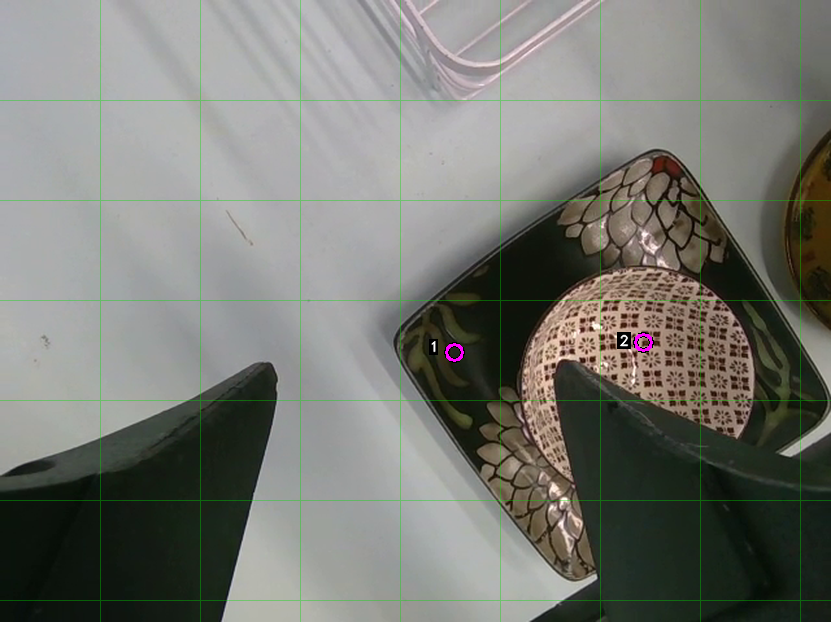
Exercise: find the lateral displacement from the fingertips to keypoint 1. Right 2 cm
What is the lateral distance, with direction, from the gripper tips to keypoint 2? Right 13 cm
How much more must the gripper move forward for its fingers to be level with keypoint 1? Approx. 9 cm
